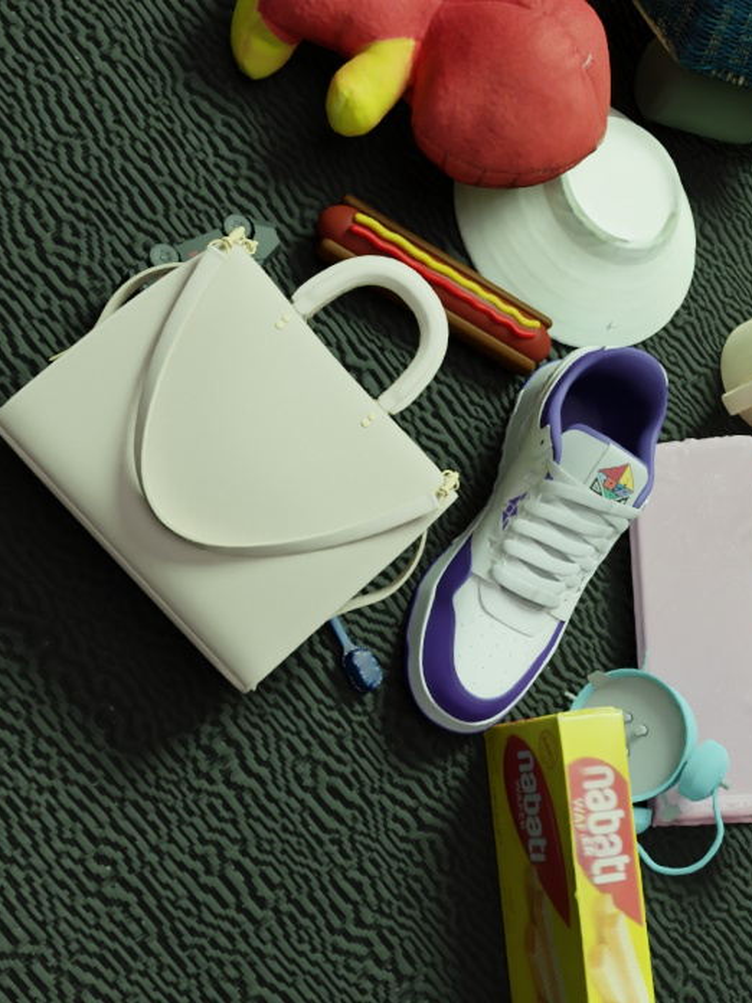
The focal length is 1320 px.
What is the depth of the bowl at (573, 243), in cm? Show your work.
Opposite edges: (473, 266), (677, 168)
Physical size ≈ 14.2 cm
Size in the image = √((677 - 473)² + (266 - 168)²) = 226 px
Depth = focal length × physical size / size in the image = 1320 × 14.2 / 226 = 82.9 cm
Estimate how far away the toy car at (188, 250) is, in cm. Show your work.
Opposite edges: (105, 305), (279, 243)
Physical size ≈ 9.8 cm
Size in the image = √((279 - 105)² + (305 - 243)²) = 185 px
Depth = focal length × physical size / size in the image = 1320 × 9.8 / 185 = 69.9 cm
